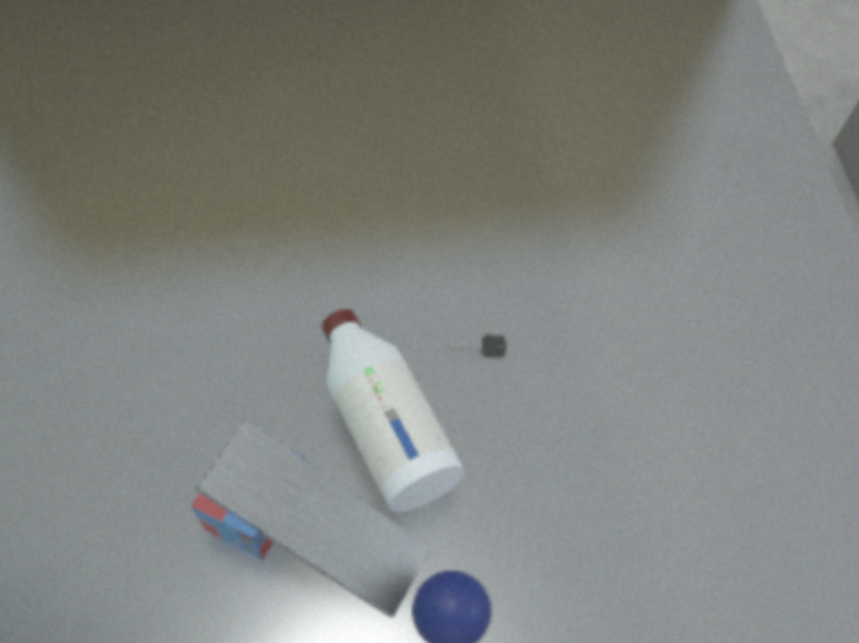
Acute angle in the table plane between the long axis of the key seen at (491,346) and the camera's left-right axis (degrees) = 2
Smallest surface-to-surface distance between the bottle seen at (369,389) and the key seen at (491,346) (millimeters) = 55
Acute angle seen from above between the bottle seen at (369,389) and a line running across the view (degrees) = 64
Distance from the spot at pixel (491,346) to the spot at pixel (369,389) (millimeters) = 138
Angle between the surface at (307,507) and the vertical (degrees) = 63
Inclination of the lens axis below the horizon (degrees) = 58
